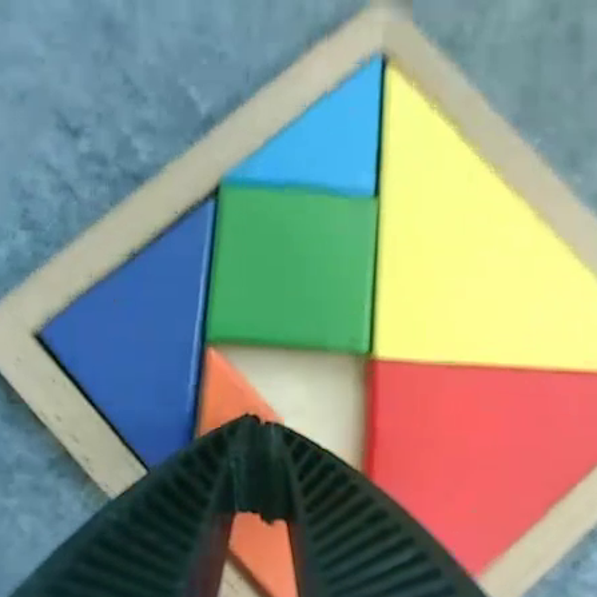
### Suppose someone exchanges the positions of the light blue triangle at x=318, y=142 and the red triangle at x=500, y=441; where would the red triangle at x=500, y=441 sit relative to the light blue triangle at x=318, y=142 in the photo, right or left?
left

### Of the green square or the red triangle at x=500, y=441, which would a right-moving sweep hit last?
the red triangle

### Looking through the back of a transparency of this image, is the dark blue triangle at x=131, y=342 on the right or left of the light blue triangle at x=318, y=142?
right

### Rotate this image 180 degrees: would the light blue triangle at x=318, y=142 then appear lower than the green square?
yes

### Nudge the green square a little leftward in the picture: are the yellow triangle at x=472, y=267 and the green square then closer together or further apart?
further apart

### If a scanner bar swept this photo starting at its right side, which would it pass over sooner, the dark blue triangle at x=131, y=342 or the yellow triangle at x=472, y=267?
the yellow triangle

